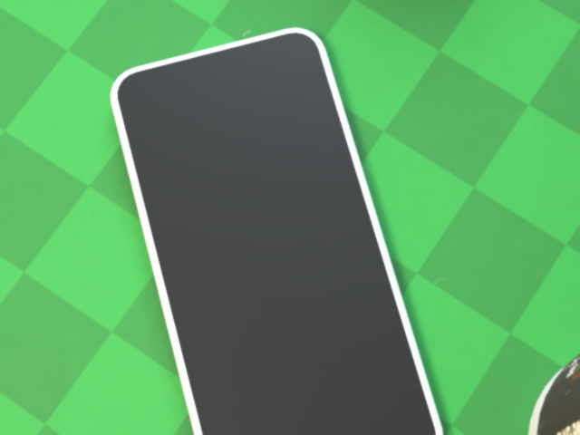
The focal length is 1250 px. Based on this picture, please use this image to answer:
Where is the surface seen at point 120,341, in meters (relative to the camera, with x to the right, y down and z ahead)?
(-0.053, 0.039, 0.394)

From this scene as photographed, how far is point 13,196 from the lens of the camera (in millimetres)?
407

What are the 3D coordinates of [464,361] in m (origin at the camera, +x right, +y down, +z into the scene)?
(0.054, 0.045, 0.391)

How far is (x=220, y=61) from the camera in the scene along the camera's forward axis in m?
0.412

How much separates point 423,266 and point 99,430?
0.114 m

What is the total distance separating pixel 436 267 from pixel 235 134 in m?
0.077

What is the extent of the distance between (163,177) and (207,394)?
0.234 ft

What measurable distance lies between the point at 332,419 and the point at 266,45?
12.4 centimetres

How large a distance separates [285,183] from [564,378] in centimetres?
10.8

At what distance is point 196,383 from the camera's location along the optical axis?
0.381 metres

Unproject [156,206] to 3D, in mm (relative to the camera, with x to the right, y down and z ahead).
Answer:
(-42, -4, 398)

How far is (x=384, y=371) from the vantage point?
1.253 ft

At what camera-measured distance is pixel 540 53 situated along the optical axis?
42.1cm

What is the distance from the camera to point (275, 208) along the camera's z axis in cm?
39.7

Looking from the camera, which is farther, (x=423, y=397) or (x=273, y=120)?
(x=273, y=120)

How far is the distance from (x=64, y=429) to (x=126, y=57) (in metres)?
0.125

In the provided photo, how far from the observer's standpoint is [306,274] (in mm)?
391

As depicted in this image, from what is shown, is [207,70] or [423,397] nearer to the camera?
[423,397]

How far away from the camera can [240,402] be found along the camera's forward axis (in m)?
0.379

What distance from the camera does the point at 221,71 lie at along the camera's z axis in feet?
1.348

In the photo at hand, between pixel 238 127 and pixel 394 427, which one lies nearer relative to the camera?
pixel 394 427
